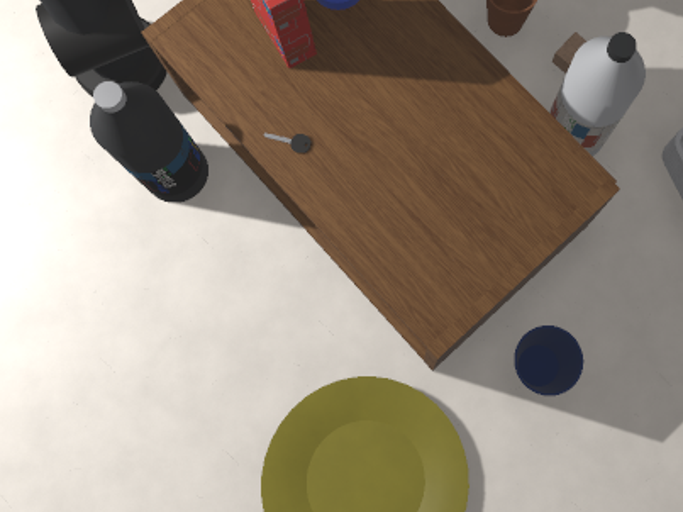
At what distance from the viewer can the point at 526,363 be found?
125.3 cm

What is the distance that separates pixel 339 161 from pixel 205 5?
254 mm

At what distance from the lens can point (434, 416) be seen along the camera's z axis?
1.238 metres

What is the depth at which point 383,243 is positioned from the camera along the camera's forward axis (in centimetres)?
108.0

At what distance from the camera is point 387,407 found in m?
1.250

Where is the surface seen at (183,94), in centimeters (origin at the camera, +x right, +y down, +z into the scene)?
(-21.6, -22.3, 132.8)

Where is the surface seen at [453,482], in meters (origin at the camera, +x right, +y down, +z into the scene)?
(0.143, 0.287, 1.224)

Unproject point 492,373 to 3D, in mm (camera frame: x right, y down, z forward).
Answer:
(199, 156, 1258)

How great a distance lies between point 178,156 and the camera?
1.185 metres

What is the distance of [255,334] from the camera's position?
4.228 ft

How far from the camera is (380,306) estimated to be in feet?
4.156

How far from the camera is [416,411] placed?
124.3 cm

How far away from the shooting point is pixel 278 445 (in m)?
1.246
